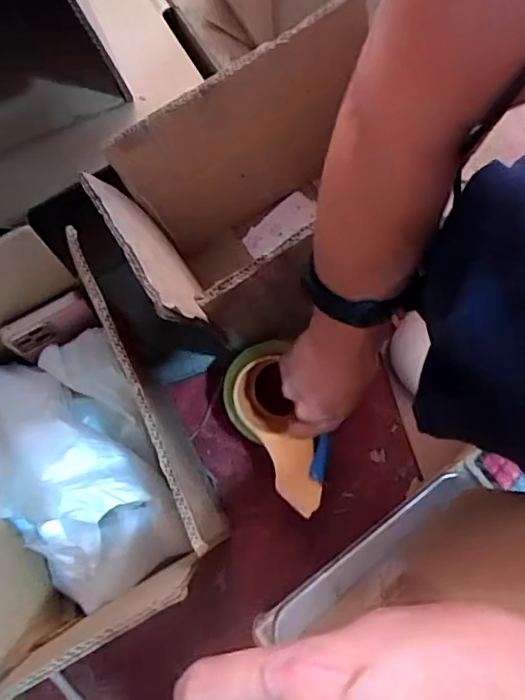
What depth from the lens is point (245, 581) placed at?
60.6cm

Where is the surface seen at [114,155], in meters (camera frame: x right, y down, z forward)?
(-0.117, -0.154, 0.459)

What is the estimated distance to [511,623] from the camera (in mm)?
195

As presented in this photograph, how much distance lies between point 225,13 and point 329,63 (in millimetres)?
361

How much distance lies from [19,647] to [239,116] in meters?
0.448

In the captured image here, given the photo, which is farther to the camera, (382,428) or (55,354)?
(382,428)

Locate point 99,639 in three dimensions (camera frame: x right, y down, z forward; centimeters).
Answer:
(-9.7, 17.1, 36.1)

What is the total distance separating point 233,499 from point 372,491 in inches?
5.79

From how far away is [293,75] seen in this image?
1.593 feet

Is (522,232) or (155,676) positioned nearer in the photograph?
(522,232)

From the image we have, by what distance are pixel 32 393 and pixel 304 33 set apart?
363 mm

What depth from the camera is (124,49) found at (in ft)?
2.024

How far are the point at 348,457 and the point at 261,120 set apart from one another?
0.351 metres

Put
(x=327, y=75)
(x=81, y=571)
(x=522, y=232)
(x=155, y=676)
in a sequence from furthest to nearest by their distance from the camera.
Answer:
(x=155, y=676) > (x=327, y=75) > (x=81, y=571) > (x=522, y=232)

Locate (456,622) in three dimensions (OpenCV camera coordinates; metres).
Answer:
(0.066, 0.092, 0.200)

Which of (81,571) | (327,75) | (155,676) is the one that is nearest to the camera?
(81,571)

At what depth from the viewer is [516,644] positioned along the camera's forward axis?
7.41 inches

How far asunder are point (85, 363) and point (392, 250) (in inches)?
11.56

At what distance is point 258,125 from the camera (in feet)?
1.722

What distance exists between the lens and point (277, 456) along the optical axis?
0.566 m

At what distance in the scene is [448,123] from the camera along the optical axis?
0.813 feet

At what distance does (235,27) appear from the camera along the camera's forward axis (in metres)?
0.772

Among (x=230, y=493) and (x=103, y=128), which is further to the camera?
(x=230, y=493)
